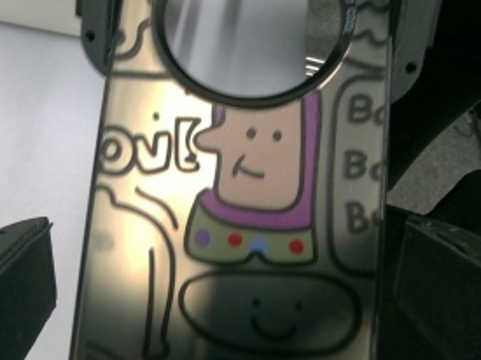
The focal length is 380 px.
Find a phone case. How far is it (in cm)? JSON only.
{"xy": [224, 317], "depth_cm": 8.2}
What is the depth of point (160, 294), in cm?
8.3
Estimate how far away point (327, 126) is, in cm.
9.2
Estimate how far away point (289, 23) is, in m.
0.101
